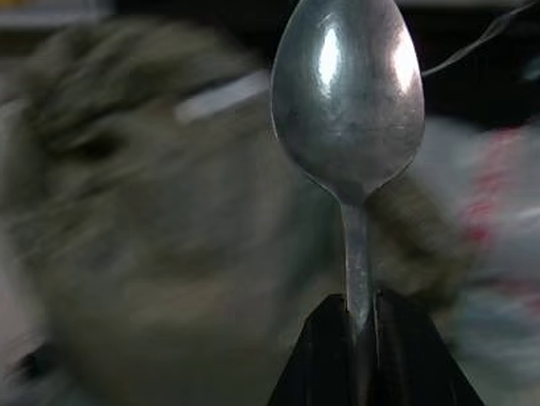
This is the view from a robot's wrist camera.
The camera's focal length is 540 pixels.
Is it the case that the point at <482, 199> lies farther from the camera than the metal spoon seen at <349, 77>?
Yep.
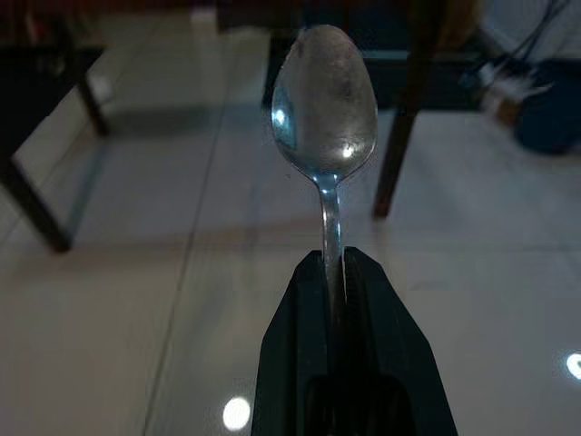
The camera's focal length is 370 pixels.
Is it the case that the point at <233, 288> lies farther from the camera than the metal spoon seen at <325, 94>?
Yep.
